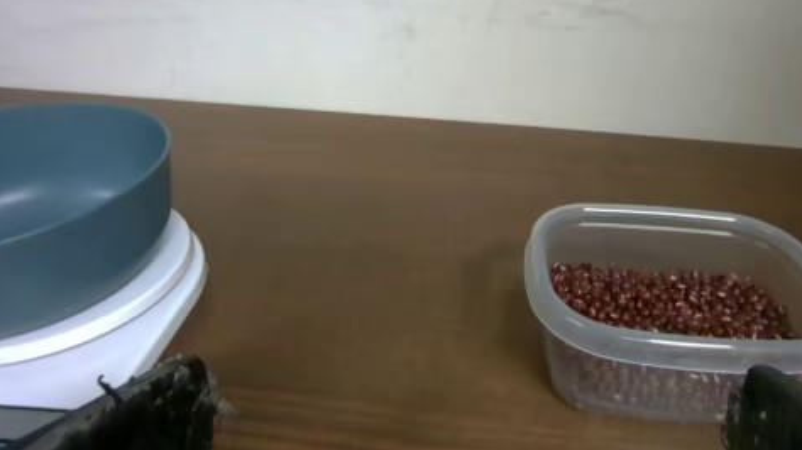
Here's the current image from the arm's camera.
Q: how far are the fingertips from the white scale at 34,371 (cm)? 28.2
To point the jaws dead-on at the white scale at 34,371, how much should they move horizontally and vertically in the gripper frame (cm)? left: 21.9, then down: 12.2
